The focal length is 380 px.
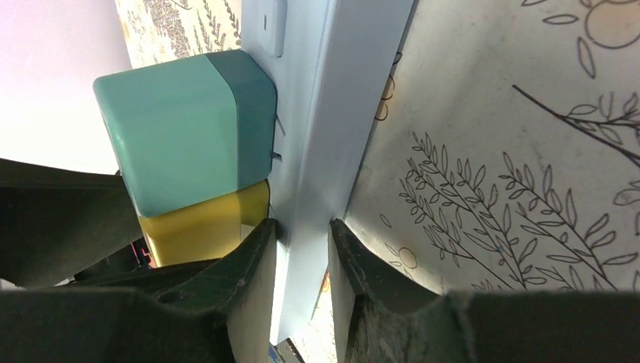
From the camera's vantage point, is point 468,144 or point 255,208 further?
point 255,208

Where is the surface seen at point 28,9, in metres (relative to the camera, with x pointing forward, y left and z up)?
(0.488, 0.396, 0.234)

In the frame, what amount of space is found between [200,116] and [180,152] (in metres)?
0.012

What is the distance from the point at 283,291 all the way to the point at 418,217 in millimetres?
80

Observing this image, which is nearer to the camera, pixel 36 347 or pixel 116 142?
pixel 36 347

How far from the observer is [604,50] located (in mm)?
65

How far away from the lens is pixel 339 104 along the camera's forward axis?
0.333 feet

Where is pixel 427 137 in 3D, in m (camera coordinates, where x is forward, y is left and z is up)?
(0.104, -0.029, 0.012)

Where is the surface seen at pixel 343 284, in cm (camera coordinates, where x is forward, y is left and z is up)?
(9.4, -0.6, -2.5)

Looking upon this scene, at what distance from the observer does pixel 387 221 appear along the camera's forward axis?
0.132 meters

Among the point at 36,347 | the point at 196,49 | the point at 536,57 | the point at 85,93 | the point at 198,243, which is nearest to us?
the point at 36,347

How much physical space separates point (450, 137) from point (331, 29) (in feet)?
0.135

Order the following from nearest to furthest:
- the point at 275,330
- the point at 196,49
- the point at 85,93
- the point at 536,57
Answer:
the point at 536,57 → the point at 275,330 → the point at 196,49 → the point at 85,93

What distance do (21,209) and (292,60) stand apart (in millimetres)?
105

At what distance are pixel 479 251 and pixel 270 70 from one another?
0.250 feet

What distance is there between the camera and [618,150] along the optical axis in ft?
0.222

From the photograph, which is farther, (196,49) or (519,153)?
(196,49)

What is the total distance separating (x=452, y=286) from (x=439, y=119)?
5.1 centimetres

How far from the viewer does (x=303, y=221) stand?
0.443ft

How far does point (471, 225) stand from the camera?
101 millimetres

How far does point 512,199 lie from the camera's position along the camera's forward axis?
0.290 ft

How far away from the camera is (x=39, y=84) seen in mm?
542

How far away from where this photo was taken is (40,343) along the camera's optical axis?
1.20 inches
